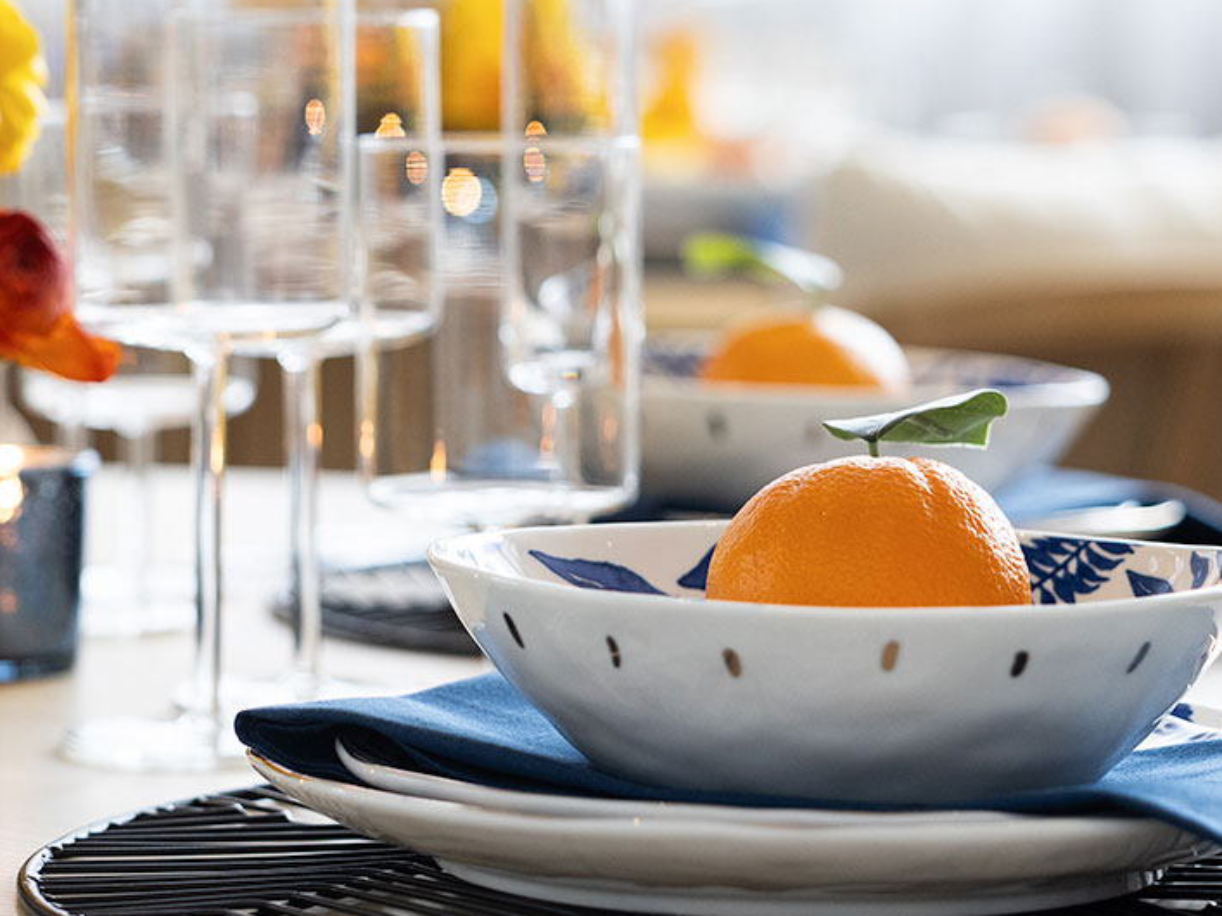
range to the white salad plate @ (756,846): 107.1 centimetres
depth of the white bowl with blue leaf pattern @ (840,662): 108.7 centimetres
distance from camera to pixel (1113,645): 108.7 centimetres
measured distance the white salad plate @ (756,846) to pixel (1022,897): 8.4 centimetres
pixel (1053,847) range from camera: 107.3 centimetres
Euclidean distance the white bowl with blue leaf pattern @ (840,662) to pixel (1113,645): 6.8 centimetres
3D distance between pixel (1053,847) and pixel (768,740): 7.9 centimetres
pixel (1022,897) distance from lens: 111.1 centimetres
